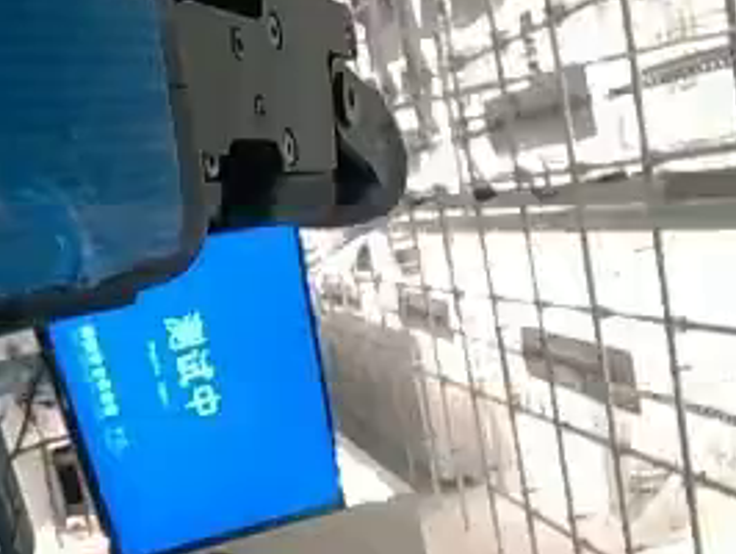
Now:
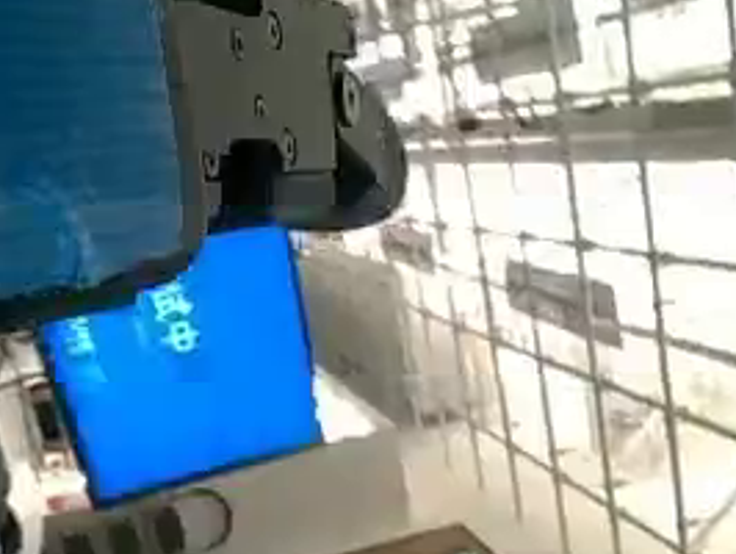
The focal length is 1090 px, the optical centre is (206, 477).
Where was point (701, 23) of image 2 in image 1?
[711, 96]
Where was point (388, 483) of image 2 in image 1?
[407, 547]
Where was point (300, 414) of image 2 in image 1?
[321, 477]
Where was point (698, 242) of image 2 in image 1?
[714, 308]
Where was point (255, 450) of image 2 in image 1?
[275, 513]
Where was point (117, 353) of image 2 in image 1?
[141, 416]
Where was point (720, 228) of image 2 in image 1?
[735, 295]
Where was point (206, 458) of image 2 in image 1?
[226, 521]
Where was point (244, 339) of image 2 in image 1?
[266, 403]
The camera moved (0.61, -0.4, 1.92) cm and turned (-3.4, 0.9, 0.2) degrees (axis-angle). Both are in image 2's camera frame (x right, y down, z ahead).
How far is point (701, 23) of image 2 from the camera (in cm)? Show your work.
In image 1: (711, 96)
Lens distortion: small
With the camera's turn undone = (711, 96) rotated by (3.4, -0.9, -0.2) degrees = (700, 23)
Parallax in x = 700 − 701 = -1 px, too small to triangulate
Depth by eye ≈ 340.5 cm
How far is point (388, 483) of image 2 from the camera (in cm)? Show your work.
In image 1: (407, 547)
Lens distortion: small
With the camera's turn undone = (407, 547) rotated by (3.4, -0.9, -0.2) degrees = (389, 481)
Parallax in y = 481 − 483 = -2 px, too small to triangulate
Depth by eye ≈ 572.5 cm
